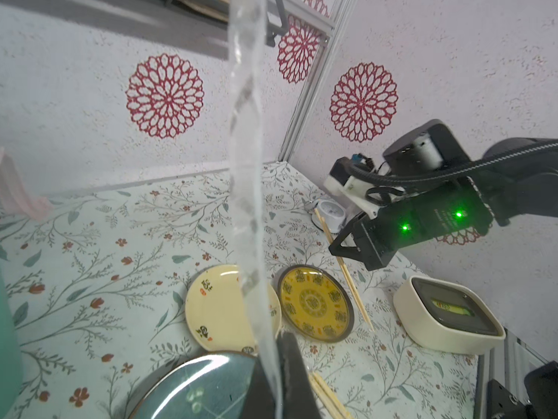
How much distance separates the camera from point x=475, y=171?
It's roughly 0.251 metres from the lens.

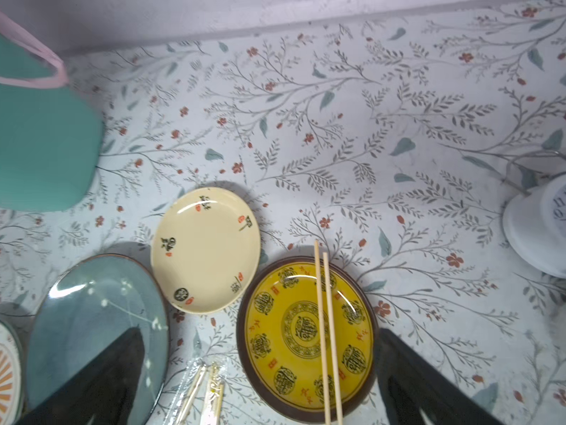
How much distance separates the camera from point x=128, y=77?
It's roughly 0.420 metres from the lens.

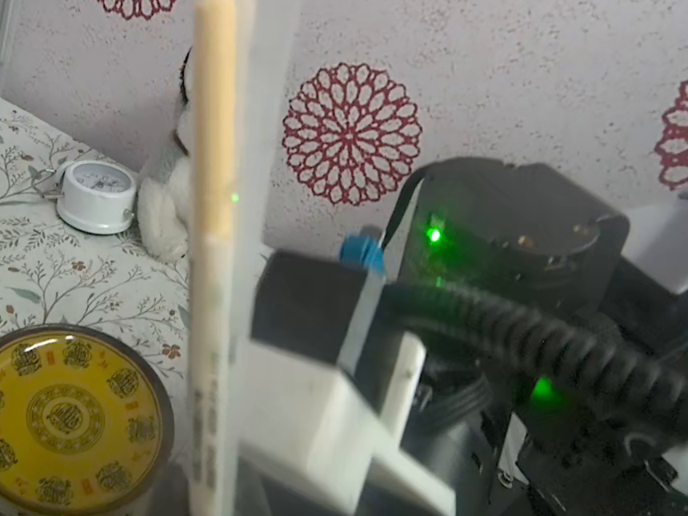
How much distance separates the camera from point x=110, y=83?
It's roughly 0.699 metres from the lens.

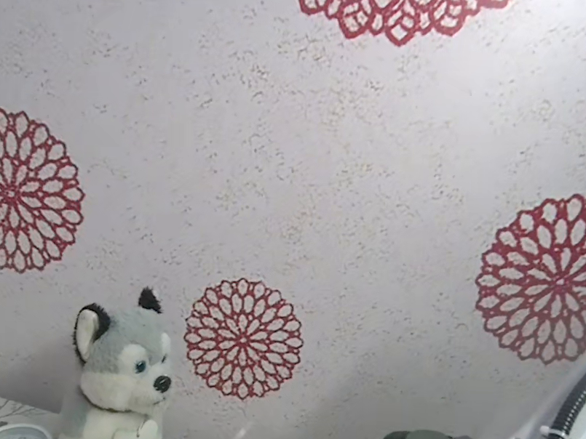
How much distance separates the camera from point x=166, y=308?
It's roughly 0.678 metres from the lens.

